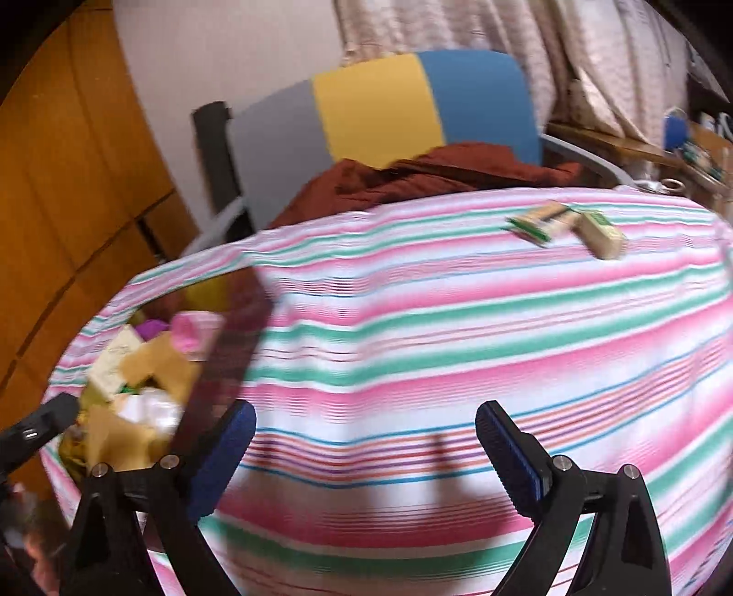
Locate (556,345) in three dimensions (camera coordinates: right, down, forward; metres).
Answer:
(0.142, 0.018, 0.173)

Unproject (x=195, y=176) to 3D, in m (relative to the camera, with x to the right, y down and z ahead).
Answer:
(-0.848, -0.726, 1.088)

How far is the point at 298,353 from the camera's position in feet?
0.759

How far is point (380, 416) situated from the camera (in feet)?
0.576

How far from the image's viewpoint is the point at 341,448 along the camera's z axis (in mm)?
171

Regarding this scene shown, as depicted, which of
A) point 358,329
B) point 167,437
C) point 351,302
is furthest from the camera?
point 351,302

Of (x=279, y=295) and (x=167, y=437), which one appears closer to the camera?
(x=167, y=437)

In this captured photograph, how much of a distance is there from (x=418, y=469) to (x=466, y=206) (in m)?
0.342

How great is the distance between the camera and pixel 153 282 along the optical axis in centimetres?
54.1

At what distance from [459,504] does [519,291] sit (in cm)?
18.0

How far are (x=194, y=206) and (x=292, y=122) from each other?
79.4cm

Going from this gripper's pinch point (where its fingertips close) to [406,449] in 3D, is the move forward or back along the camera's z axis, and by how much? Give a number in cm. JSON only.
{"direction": "forward", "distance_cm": 2.5}

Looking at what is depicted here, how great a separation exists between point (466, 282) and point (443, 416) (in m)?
0.132

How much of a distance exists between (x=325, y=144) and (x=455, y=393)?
911mm

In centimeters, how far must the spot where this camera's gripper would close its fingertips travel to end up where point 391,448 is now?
5.0

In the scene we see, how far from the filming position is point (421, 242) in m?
0.310

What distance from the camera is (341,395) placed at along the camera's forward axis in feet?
0.655

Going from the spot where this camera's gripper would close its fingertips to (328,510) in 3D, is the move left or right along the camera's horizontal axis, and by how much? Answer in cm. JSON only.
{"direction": "left", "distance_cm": 2.2}

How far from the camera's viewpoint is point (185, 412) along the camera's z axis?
15.3 cm

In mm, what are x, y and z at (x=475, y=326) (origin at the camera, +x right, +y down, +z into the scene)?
(86, 4, 206)

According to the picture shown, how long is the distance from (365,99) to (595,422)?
98.5 centimetres

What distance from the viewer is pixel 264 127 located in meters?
0.784

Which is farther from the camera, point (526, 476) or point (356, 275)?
point (356, 275)

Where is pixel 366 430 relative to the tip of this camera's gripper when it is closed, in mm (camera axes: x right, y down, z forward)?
(0, 34, 43)

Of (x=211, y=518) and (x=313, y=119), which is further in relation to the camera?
(x=313, y=119)

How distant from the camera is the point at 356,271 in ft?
1.001

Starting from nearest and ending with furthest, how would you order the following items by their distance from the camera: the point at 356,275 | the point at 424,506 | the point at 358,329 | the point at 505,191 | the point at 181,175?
1. the point at 424,506
2. the point at 358,329
3. the point at 356,275
4. the point at 505,191
5. the point at 181,175
